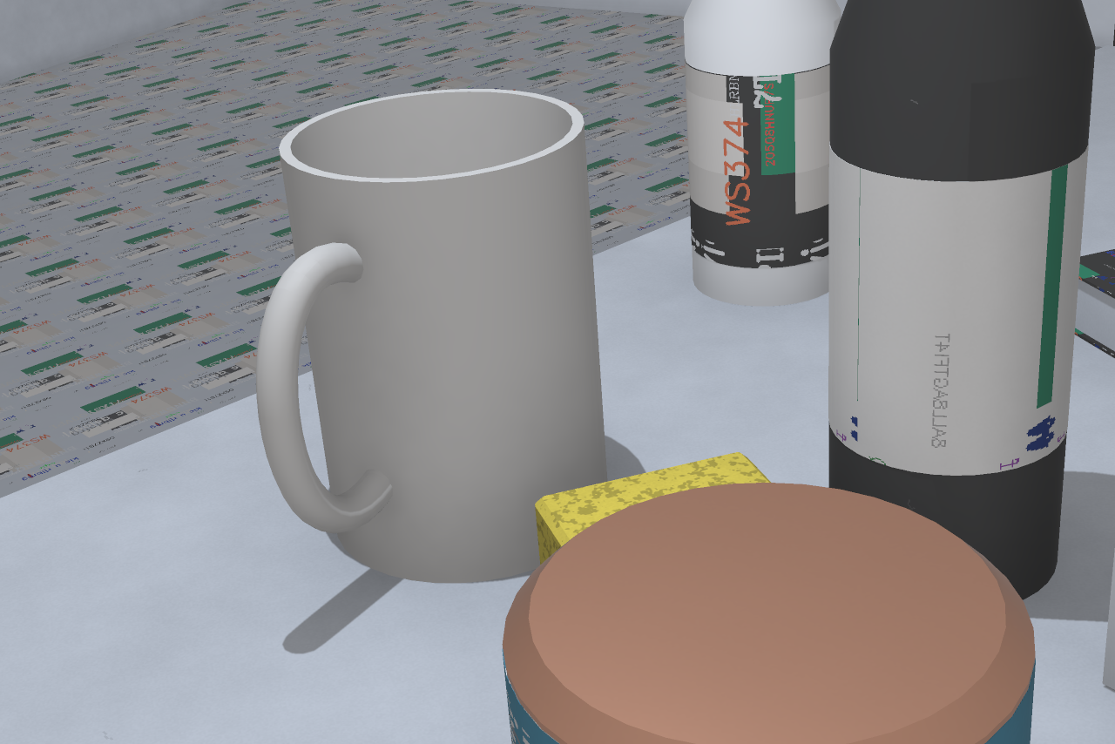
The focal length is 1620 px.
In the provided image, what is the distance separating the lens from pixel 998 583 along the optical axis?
227 millimetres

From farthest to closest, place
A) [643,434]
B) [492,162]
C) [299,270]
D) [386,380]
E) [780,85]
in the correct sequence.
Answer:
[780,85] > [643,434] > [492,162] > [386,380] > [299,270]

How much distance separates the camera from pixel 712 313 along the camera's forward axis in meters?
0.589

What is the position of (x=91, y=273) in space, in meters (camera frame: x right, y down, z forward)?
(-0.778, -0.164, 2.703)

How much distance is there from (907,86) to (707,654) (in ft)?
0.596

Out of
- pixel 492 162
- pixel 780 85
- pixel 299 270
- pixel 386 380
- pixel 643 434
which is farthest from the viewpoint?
pixel 780 85

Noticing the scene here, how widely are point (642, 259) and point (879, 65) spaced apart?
0.286 metres

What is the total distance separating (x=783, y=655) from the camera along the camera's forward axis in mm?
215

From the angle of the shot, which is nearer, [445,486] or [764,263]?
[445,486]

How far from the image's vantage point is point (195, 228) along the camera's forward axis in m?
2.870

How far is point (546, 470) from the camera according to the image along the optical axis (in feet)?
1.419

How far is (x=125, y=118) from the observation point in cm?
354.9

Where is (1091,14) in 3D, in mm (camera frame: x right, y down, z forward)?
(1156, -775, 3503)

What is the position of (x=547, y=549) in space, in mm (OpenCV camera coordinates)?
(-3, 45, 414)

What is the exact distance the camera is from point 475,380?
413 millimetres

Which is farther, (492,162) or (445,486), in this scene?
(492,162)

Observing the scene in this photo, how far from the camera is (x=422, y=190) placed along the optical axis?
39.0 cm

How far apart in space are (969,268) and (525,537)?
141 mm

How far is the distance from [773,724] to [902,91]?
7.65 inches

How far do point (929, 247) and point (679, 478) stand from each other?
0.093 metres

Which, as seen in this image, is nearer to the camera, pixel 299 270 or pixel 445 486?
pixel 299 270

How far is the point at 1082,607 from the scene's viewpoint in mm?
408

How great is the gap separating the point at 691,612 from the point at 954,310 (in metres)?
0.173
